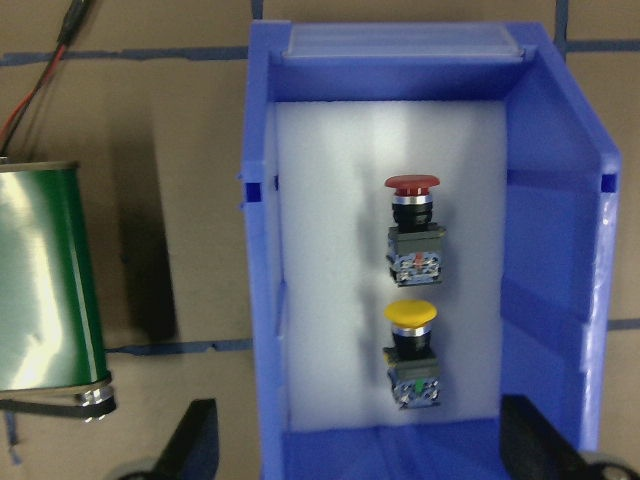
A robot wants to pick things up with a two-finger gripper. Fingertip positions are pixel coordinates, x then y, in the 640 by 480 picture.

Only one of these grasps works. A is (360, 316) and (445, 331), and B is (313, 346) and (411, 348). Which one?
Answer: A

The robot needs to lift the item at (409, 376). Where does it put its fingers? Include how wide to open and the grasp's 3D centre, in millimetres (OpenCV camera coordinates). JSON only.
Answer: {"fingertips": [[369, 351], [444, 345]], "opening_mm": 59, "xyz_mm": [67, 85, 364]}

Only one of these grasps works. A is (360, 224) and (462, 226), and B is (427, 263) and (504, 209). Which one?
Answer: A

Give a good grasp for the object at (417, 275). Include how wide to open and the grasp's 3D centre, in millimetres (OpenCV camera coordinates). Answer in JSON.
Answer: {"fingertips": [[372, 232], [450, 226]], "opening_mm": 59, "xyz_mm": [67, -8, 348]}

